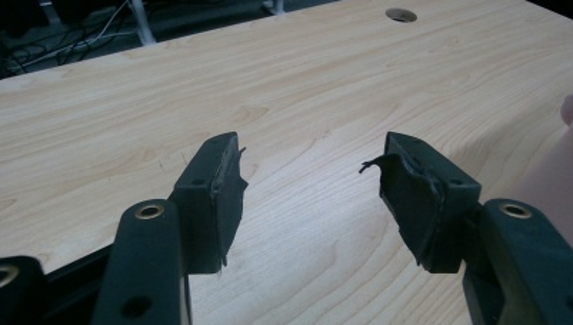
Work out how far the spot at pixel [567, 226] is from the box at [567, 169]. Give it in centimeters. Roughly is fine. 3 centimeters.
In terms of depth, which comes first from the camera: the box at [567, 169] or the spot at pixel [527, 119]? The box at [567, 169].
what depth is the spot at pixel [133, 5] at
Give it in centimeters. Roughly is fine. 141 centimeters.
how far between the spot at pixel [66, 251] and the spot at pixel [133, 5]
Give it in centimeters. Roughly is fine. 152 centimeters.
Give an estimate of the distance between the spot at pixel [266, 189] and the spot at pixel [119, 13]. Give it in centimeters. Roughly is fine. 190 centimeters.
